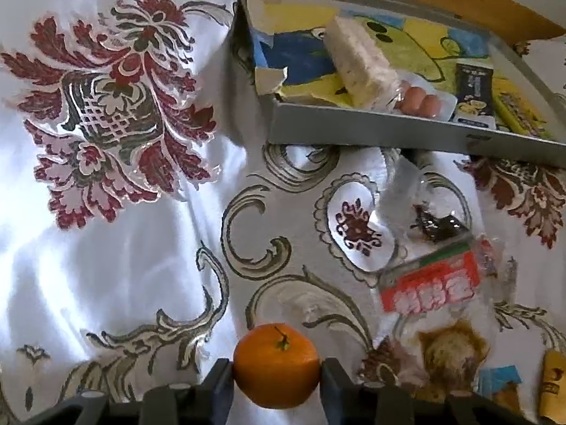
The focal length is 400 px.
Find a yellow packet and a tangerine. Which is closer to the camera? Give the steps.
Yellow packet: at (562, 386), depth ≈ 21.6 cm
Tangerine: at (276, 364), depth ≈ 14.1 cm
Depths: 14.1 < 21.6
Closer: tangerine
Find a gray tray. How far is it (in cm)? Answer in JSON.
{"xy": [413, 132], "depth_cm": 27.3}
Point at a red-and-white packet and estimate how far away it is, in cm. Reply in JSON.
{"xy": [432, 284], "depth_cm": 24.4}
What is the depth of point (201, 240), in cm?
23.1
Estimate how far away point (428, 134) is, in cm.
27.5
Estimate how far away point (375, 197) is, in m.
0.27
